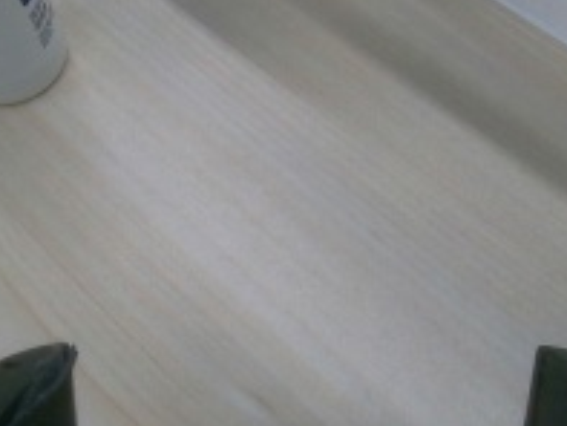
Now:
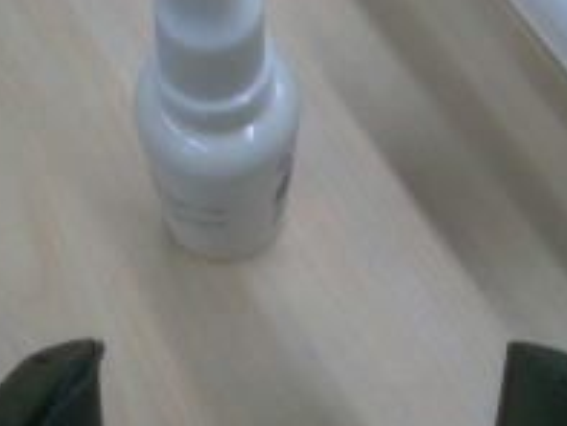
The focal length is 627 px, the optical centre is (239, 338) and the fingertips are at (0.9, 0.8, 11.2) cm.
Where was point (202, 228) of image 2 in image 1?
out of view
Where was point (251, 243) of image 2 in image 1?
[34, 74]
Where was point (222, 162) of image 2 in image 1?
out of view
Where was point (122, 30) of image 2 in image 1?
out of view
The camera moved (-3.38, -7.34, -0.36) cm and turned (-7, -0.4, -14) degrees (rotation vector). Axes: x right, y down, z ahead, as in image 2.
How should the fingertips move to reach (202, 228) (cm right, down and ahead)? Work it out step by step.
In image 1: out of view, so can't triangulate
Estimated depth ≈ 13.7 cm
Right of the camera = (x - centre x) * depth / focal length = (202 - 239) * 13.7 / 627 = -0.8 cm
Down from the camera = (y - centre y) * depth / focal length = (228 - 338) * 13.7 / 627 = -2.4 cm
From the fingertips = (right, down, depth) - fingertips = (-0.8, -2.4, 13.7) - (0.9, 0.8, 11.2) = (-1.7, -3.2, 2.5) cm
Between the fingers? no
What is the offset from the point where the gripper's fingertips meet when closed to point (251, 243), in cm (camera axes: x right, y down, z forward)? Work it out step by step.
In image 1: (34, 74)
Lens distortion: small
Corrected for the turn = (34, 74) rotated by (7, 0.4, 14) degrees = (109, -66)
Parallax in y = -66 - 243 = -309 px
Pixels from centre = -66 - 338 = -404 px
Depth = (focal length * move down - pixels from centre * move ahead) / parallax = (627 * (-7.34) - (-404) * (-0.36)) / (-309) = (-4602.18 - 145.44) / (-309) = -4747.62 / (-309) = 15.4 cm
Right of the camera = (x - centre x) * depth / focal length = (251 - 239) * 15.4 / 627 = 0.3 cm
Down from the camera = (y - centre y) * depth / focal length = (243 - 338) * 15.4 / 627 = -2.3 cm
From the fingertips = (right, down, depth) - fingertips = (0.3, -2.3, 15.4) - (0.9, 0.8, 11.2) = (-0.6, -3.1, 4.2) cm
Between the fingers? no
